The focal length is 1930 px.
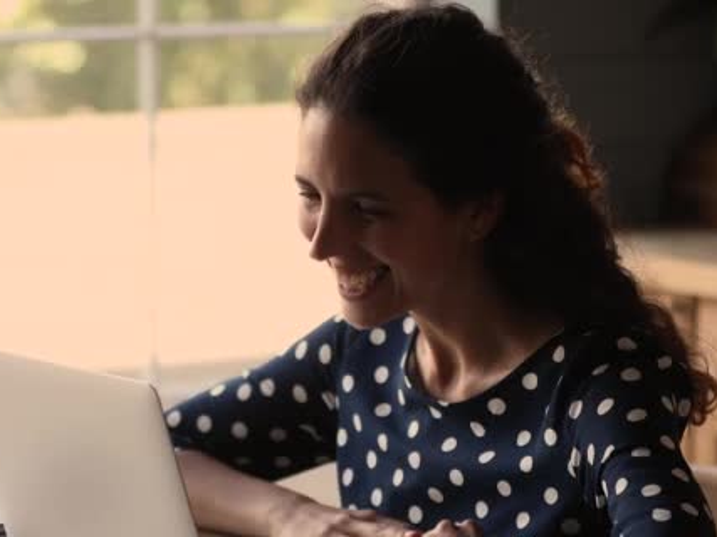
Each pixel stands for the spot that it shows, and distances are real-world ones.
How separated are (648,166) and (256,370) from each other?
1.72 meters

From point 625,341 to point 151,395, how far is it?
0.48 m

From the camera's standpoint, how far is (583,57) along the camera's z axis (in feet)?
11.8

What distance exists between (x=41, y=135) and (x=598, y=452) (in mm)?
6277

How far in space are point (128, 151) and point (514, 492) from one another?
5586mm

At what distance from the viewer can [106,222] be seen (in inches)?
307

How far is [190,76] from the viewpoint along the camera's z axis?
23.9 feet

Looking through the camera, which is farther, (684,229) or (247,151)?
(247,151)

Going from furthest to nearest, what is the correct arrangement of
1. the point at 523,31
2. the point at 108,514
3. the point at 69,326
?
the point at 69,326, the point at 523,31, the point at 108,514

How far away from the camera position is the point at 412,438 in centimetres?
199

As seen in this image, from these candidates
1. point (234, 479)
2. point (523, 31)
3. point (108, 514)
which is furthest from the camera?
point (523, 31)

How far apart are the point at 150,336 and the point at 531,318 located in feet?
5.64

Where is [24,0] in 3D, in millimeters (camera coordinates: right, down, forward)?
(-1006, -806, 5816)

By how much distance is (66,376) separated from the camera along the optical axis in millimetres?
1638

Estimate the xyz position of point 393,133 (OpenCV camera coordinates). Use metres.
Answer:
(0.03, -0.13, 1.82)

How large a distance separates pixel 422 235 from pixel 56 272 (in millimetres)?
5424

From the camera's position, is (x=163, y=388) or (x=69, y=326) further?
(x=69, y=326)

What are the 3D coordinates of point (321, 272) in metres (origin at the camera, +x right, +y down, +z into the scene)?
(-0.08, 0.01, 4.28)

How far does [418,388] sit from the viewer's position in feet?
6.56

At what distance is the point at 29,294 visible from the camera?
7026 mm

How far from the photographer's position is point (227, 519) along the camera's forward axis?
201 centimetres

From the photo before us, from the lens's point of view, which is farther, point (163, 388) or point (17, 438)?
point (163, 388)

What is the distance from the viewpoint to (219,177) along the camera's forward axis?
27.7 feet
